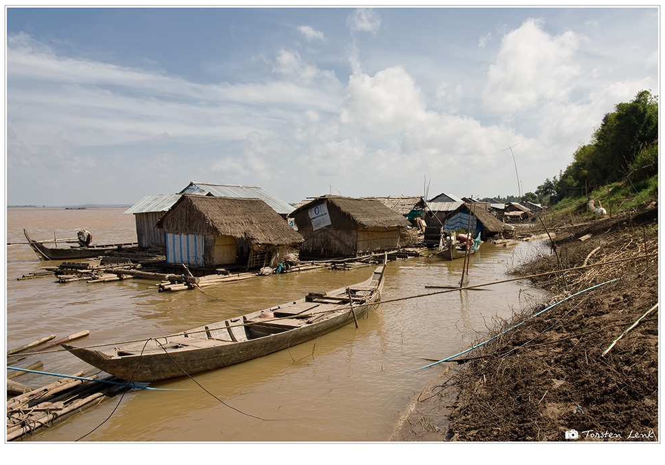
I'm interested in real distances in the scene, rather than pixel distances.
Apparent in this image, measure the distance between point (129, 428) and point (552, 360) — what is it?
5485 millimetres

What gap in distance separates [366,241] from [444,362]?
13.3m

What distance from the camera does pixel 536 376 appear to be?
4856 mm

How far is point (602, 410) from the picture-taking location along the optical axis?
394 cm

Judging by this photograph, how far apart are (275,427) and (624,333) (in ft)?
14.5

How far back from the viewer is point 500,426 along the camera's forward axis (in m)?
4.18

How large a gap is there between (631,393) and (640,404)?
183mm

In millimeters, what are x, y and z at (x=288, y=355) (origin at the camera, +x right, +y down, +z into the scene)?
(-819, 2297, 7619)

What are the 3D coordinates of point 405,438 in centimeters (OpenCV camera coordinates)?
(87, 244, 481)

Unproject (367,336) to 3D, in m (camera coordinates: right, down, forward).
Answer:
(0.76, 2.25, 8.82)

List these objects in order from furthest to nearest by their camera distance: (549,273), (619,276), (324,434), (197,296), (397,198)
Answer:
(397,198) > (197,296) > (619,276) > (549,273) > (324,434)

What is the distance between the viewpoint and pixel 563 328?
6.02 meters

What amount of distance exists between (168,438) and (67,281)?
12222 millimetres

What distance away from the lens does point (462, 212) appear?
26810 millimetres

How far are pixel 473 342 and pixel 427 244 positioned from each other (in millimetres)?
18276

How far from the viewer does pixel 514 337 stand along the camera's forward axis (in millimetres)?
6199

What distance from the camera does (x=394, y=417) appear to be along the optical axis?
544 centimetres

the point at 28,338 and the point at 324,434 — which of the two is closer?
the point at 324,434

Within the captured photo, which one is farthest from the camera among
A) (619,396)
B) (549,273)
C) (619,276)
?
(619,276)

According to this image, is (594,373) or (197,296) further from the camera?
(197,296)

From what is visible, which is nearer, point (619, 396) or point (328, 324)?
point (619, 396)

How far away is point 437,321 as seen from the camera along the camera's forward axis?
9.79m

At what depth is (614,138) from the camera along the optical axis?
85.3 ft
